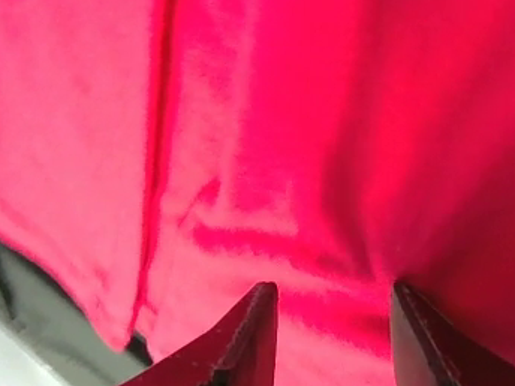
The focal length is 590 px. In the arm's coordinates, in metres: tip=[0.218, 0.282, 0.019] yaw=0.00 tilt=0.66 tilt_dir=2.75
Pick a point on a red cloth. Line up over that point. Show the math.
Red cloth: at (502, 83)
Spot straight below the gripper: (347, 282)
Error right in the picture ~ 0.032 m
Error up in the picture ~ 0.062 m
Picture right, in the arm's axes = (cos(yaw), sin(yaw)) = (cos(0.00), sin(0.00)) = (1.000, 0.000)
Picture up, in the arm's axes = (-sin(yaw), cos(yaw)) = (0.000, 1.000)
Move = error right * picture right + error up * picture up = 0.032 * (1.000, 0.000) + 0.062 * (0.000, 1.000) = (0.032, 0.062) m
New position = tip + move = (0.218, 0.282) + (0.032, 0.062) = (0.250, 0.344) m
Length of the move = sqrt(0.032**2 + 0.062**2) = 0.070 m
Lined up already (within 0.02 m)? 0.070 >= 0.02, so no
